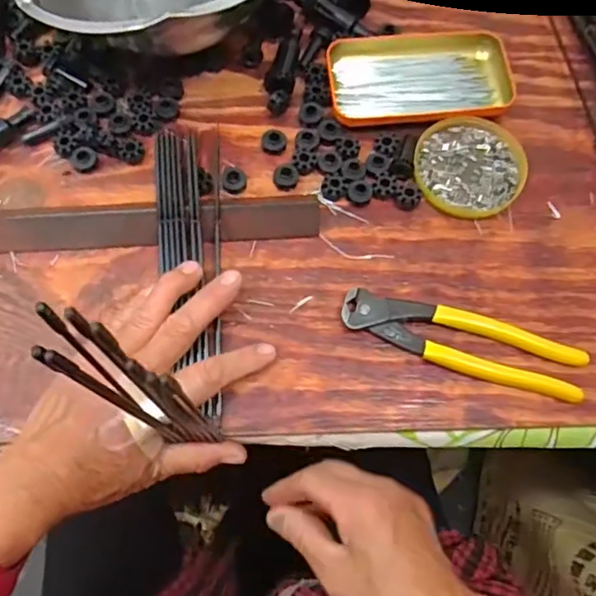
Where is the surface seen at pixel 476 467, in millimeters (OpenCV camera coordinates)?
(331, 316, 1107)

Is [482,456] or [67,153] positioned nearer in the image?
[67,153]

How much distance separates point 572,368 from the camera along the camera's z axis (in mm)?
404

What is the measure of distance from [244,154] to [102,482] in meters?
0.262

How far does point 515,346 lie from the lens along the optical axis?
16.09 inches

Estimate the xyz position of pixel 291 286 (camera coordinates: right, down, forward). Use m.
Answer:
(-0.005, -0.008, 0.426)

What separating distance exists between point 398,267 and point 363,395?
99 millimetres

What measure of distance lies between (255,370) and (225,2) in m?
0.261

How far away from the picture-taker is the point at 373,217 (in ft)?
1.467

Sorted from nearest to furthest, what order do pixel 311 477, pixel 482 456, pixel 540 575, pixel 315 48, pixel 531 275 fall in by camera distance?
pixel 311 477 → pixel 531 275 → pixel 315 48 → pixel 540 575 → pixel 482 456

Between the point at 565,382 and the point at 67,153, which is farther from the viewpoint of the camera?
the point at 67,153

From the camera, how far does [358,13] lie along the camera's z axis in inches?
19.95

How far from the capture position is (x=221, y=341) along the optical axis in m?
0.403

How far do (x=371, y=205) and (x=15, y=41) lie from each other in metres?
0.323

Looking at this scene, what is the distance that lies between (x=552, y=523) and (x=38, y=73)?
2.777 feet

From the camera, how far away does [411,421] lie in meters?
0.392

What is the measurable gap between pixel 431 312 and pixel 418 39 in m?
0.240

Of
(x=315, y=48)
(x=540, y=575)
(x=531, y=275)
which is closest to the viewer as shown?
(x=531, y=275)

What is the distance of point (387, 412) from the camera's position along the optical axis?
1.288ft

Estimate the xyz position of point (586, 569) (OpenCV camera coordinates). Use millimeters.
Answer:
(359, 338, 743)

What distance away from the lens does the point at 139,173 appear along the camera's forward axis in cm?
46.1

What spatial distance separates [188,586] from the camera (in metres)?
0.566

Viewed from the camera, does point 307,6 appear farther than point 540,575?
No
